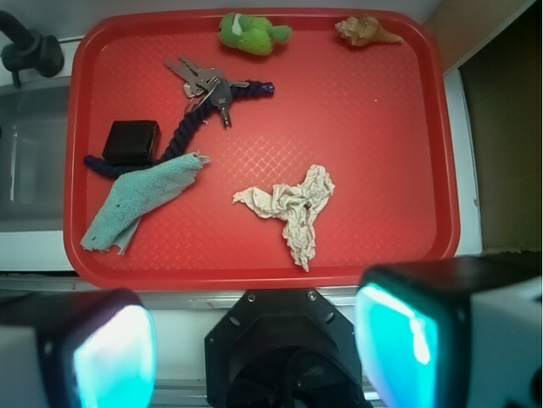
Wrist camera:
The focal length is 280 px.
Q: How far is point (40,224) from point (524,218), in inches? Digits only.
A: 20.4
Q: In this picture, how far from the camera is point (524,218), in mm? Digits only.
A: 258
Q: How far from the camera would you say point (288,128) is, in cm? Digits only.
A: 30.6
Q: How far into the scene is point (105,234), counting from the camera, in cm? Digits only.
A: 27.7
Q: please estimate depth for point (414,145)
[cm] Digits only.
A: 30.5
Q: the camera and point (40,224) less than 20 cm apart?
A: no
